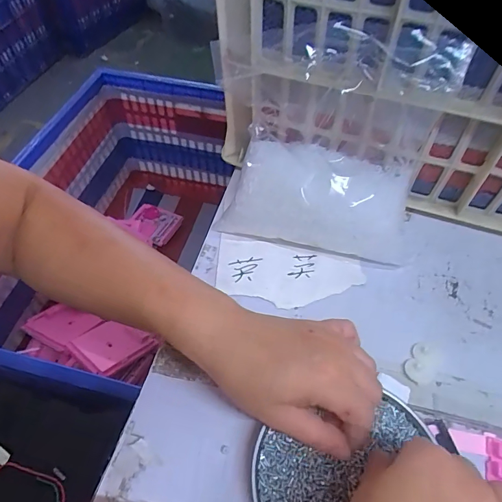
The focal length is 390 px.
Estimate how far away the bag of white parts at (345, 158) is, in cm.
37.1
